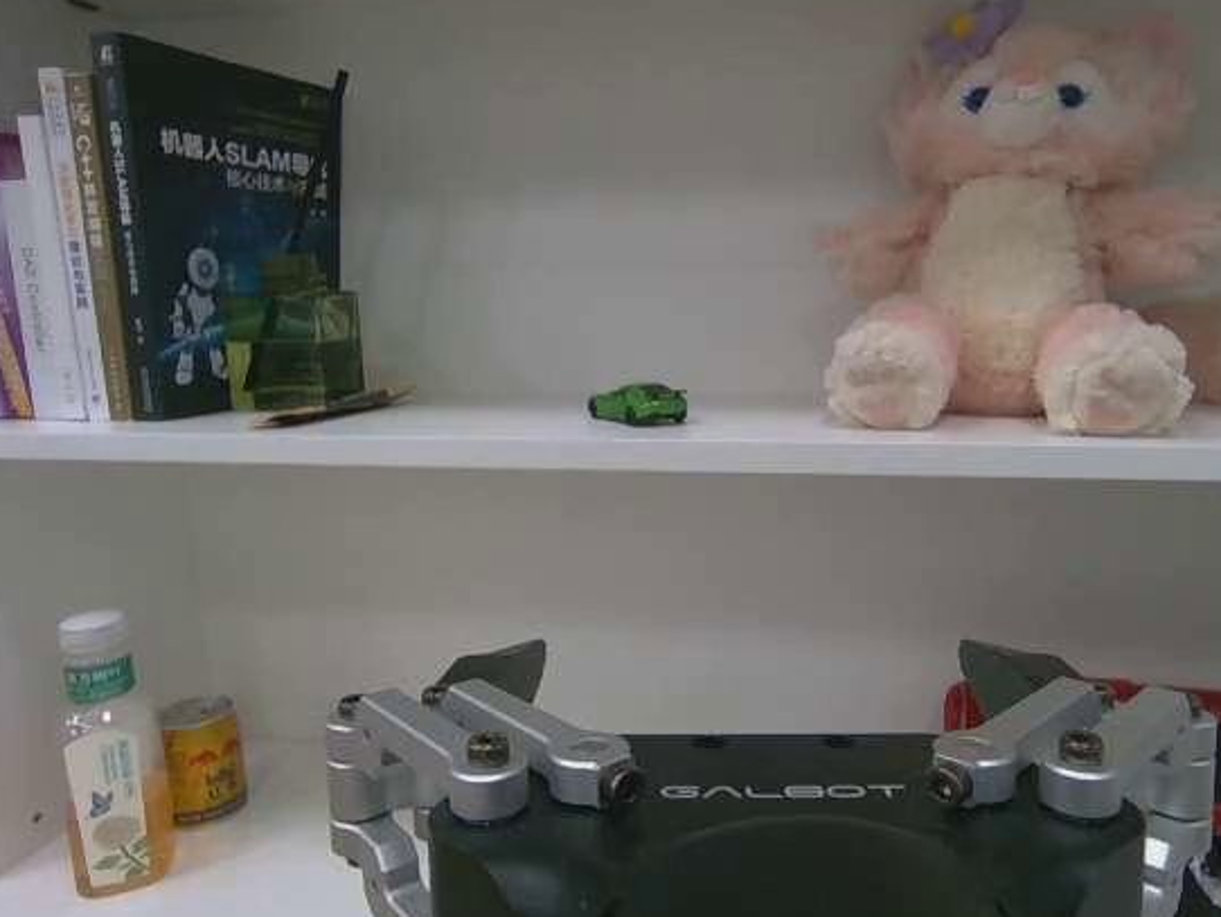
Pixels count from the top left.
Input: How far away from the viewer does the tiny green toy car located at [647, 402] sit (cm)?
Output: 54.1 cm
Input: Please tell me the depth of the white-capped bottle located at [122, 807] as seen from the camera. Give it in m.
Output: 0.640 m
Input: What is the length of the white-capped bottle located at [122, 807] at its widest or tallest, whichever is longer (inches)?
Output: 8.2 in
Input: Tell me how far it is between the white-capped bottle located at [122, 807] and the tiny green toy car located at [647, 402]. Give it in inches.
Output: 19.5 in
